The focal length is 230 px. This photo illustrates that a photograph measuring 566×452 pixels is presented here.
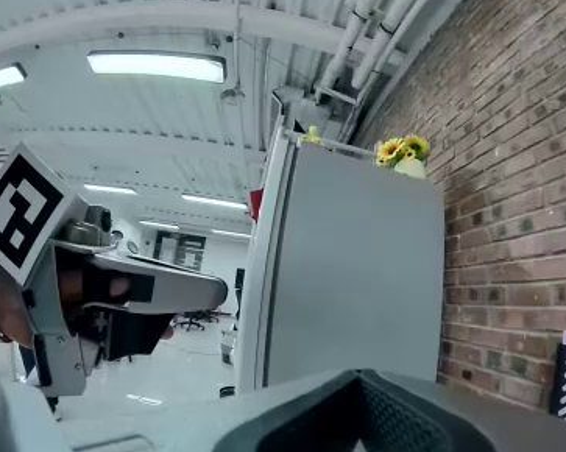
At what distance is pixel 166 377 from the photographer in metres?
2.460

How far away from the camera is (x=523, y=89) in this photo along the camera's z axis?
0.408 meters

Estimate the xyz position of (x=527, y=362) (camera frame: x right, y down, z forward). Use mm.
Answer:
(530, 307, 283)

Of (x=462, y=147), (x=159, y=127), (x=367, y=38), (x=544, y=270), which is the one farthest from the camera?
(x=159, y=127)

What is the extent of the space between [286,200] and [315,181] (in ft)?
0.305

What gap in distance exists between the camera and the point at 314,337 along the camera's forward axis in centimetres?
51.8

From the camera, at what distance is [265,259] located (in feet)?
1.777

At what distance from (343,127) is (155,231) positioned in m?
6.115

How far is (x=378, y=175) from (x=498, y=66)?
60.9 cm

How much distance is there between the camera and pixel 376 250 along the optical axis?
0.583 metres

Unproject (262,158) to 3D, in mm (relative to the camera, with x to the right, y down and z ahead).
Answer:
(-305, -956, 3408)

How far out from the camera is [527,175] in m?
0.388

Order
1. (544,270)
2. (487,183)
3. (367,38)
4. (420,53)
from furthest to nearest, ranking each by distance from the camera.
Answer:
(367,38) → (420,53) → (487,183) → (544,270)

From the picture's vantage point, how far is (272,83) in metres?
2.150

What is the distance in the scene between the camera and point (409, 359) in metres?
0.516

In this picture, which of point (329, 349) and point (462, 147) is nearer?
point (329, 349)

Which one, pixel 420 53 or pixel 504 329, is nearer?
pixel 504 329

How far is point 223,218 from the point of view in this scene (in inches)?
238.81

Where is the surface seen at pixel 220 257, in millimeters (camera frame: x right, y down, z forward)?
(-1603, 790, 6155)

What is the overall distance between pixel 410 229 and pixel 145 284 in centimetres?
64.0

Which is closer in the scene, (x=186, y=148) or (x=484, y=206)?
(x=484, y=206)

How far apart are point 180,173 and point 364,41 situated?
12.560 ft

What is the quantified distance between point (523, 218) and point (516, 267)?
0.129 m
